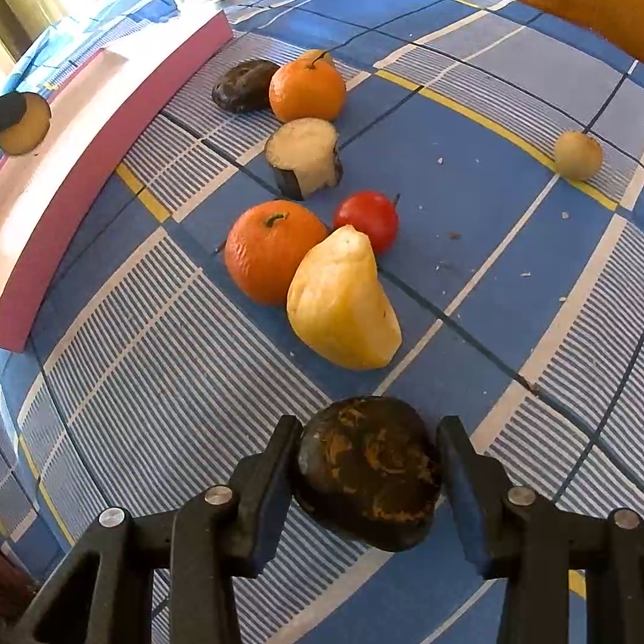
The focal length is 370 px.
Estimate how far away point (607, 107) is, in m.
0.18
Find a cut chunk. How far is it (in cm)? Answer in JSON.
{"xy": [304, 150], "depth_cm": 14.7}
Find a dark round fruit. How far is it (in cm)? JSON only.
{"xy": [370, 469], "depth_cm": 9.3}
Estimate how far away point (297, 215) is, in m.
0.12
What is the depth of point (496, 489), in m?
0.08
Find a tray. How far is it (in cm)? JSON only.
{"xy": [76, 171], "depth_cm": 15.1}
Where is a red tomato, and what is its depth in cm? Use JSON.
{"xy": [365, 219], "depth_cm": 13.6}
